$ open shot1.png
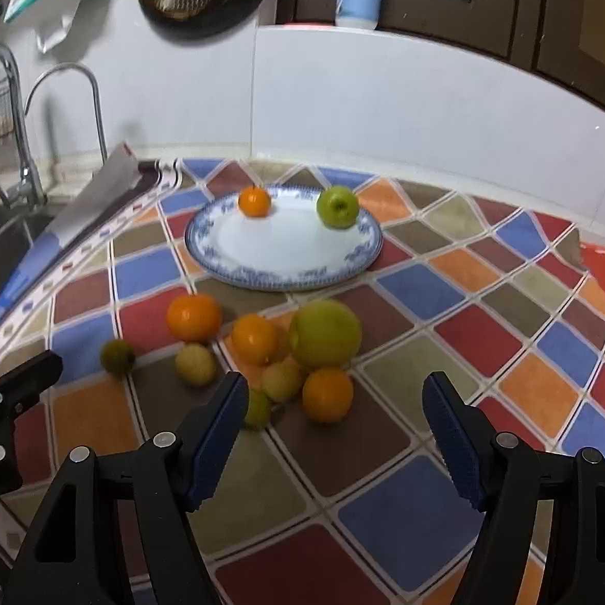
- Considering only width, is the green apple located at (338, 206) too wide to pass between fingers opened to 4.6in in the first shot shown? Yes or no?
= no
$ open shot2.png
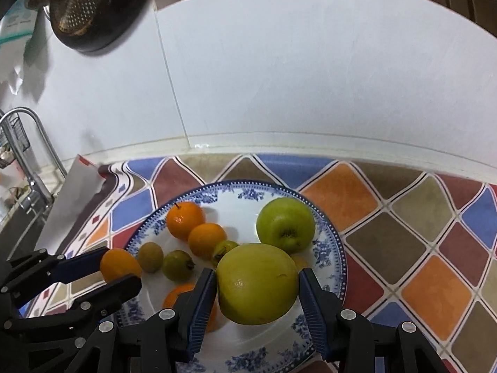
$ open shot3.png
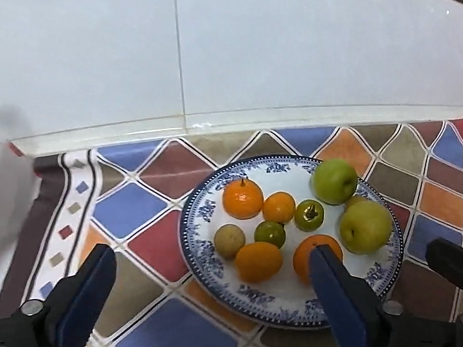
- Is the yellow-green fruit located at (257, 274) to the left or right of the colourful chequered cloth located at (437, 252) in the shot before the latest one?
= left
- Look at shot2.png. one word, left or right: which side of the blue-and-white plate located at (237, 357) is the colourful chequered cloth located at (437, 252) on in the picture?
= right
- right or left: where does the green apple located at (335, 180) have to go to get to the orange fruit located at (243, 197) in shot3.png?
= left
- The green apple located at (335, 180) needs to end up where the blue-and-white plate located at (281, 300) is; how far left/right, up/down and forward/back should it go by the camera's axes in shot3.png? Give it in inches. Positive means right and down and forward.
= [-2.7, 3.6, -2.8]
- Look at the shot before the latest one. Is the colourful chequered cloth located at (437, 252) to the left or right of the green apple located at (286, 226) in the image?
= right
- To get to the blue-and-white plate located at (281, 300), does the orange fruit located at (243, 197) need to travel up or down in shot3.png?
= down
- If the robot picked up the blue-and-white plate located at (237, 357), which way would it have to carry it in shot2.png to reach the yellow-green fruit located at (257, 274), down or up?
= up
